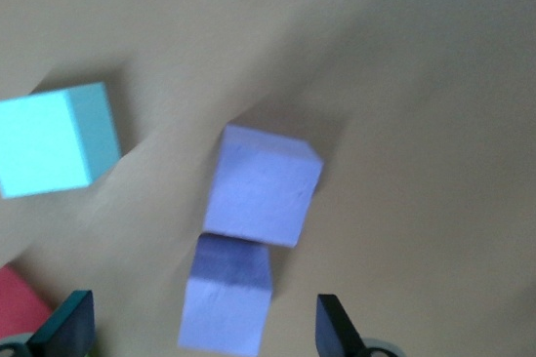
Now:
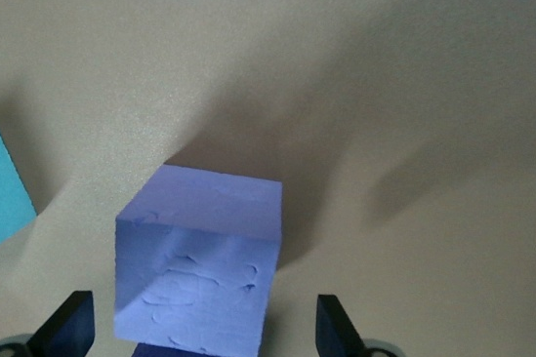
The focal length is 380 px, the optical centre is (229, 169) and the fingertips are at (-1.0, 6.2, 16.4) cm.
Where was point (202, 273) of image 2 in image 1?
[271, 184]
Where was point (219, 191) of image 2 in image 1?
[272, 140]
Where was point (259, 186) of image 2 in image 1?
[294, 141]
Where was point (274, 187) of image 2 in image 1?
[304, 143]
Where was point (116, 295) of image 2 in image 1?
[212, 197]
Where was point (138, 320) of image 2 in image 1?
[223, 215]
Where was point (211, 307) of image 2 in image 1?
[273, 207]
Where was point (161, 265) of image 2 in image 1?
[245, 178]
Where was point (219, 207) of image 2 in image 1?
[279, 146]
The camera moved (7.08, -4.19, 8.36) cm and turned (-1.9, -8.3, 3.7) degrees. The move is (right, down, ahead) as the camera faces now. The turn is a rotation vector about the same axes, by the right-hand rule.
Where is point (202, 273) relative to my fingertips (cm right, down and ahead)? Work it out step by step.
Match in image 1: (271, 184)
Lens distortion: small
Corrected for the turn = (271, 184) rotated by (1.9, 8.3, -3.7) degrees = (328, 167)
Parallax in x = 328 - 202 = 126 px
Pixels from centre = 328 - 229 = 99 px
Depth = (focal length * move right - pixels from centre * move ahead) / parallax = (380 * 7.08 - 99 * 8.36) / 126 = (2690.4 - 827.64) / 126 = 1862.76 / 126 = 14.8 cm
Right of the camera = (x - centre x) * depth / focal length = (202 - 229) * 14.8 / 380 = -1.1 cm
Down from the camera = (y - centre y) * depth / focal length = (273 - 169) * 14.8 / 380 = 4.1 cm
From the fingertips = (right, down, depth) - fingertips = (-1.1, 4.1, 14.8) - (-1.0, 6.2, 16.4) = (-0.1, -2.1, -1.6) cm
Would closing now pinch that exact spot? no
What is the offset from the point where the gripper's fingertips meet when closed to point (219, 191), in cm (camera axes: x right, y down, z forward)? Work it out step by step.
Match in image 1: (272, 140)
Lens distortion: small
Corrected for the turn = (272, 140) rotated by (1.9, 8.3, -3.7) degrees = (327, 122)
Parallax in x = 327 - 219 = 108 px
Pixels from centre = 327 - 229 = 98 px
Depth = (focal length * move right - pixels from centre * move ahead) / parallax = (380 * 7.08 - 98 * 8.36) / 108 = (2690.4 - 819.28) / 108 = 1871.12 / 108 = 17.3 cm
Right of the camera = (x - centre x) * depth / focal length = (219 - 229) * 17.3 / 380 = -0.5 cm
Down from the camera = (y - centre y) * depth / focal length = (191 - 169) * 17.3 / 380 = 1.0 cm
From the fingertips = (right, down, depth) - fingertips = (-0.5, 1.0, 17.3) - (-1.0, 6.2, 16.4) = (0.5, -5.2, 0.9) cm
Would closing now pinch that exact spot? no
